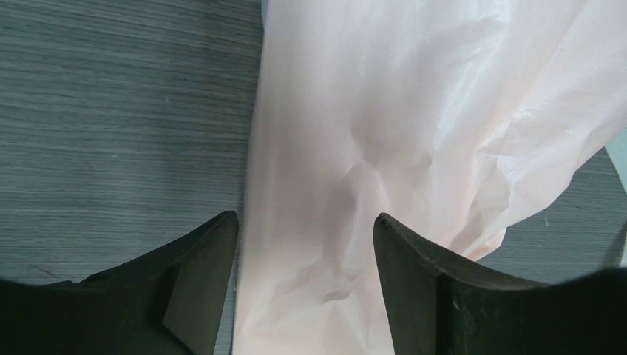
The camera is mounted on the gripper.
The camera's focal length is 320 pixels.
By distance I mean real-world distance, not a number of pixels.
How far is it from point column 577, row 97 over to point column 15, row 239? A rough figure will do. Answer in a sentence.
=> My estimate is 35 cm.
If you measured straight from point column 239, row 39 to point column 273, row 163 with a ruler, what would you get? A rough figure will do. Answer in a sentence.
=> I get 7 cm.
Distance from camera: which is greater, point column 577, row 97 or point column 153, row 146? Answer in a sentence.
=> I'd go with point column 577, row 97.
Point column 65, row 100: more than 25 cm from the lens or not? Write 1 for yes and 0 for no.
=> 0
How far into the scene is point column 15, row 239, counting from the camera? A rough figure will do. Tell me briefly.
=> Approximately 18 cm.
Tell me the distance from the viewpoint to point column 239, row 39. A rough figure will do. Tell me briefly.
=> Approximately 17 cm.
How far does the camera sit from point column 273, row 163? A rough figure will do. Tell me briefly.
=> Roughly 19 cm.
